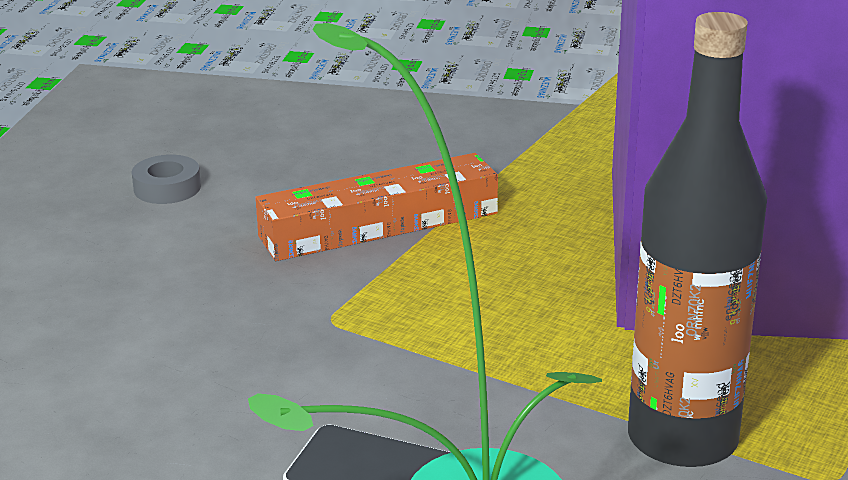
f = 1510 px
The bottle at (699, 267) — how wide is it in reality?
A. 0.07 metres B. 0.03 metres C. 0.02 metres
A.
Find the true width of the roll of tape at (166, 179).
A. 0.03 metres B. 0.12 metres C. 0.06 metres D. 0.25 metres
C.
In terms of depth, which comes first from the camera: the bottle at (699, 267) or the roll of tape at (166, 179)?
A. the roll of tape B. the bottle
B.
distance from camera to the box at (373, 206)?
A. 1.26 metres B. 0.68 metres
A.
